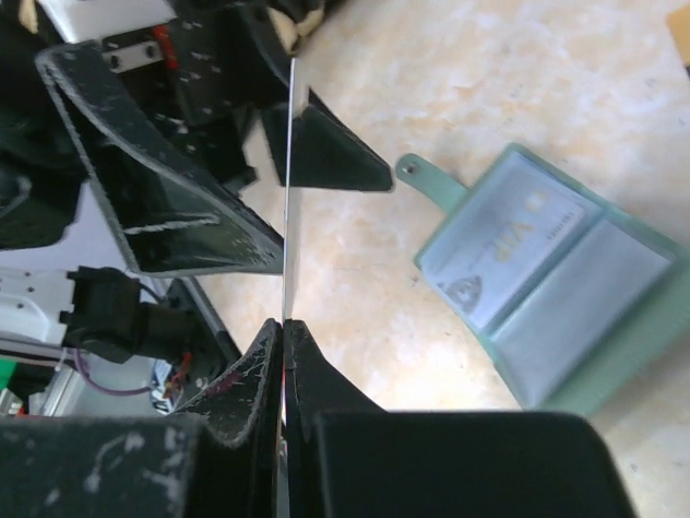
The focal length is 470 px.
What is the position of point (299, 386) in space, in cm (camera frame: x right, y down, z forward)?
(-0.9, 2.4, 9.0)

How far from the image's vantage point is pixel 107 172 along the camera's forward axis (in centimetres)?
19.2

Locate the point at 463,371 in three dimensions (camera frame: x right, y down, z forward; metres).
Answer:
(0.072, 0.069, 0.300)

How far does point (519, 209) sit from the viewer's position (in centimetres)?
28.8

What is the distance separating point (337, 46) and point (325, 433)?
53.1 cm

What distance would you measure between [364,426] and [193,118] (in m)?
0.227

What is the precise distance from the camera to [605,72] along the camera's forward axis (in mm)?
289

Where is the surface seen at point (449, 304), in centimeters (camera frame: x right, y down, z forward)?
(6.4, 2.9, 30.5)

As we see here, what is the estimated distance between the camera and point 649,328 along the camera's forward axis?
8.51 inches

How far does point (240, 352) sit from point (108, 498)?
0.484m

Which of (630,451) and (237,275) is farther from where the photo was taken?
(237,275)

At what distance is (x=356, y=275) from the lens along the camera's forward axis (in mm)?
392

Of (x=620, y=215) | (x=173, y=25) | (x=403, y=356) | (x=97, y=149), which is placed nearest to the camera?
(x=97, y=149)

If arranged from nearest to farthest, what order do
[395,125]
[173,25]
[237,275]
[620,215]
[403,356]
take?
[173,25], [620,215], [403,356], [395,125], [237,275]

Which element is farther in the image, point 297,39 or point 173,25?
point 297,39

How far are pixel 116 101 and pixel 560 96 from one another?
260 millimetres

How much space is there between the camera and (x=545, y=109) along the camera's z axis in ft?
1.018

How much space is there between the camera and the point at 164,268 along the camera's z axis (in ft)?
0.689

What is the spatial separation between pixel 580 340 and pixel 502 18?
0.250 metres

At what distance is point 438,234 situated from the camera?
1.084 ft

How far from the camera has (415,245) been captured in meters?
0.355

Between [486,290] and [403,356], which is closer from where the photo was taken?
[486,290]

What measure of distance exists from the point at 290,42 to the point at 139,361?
1.556 feet
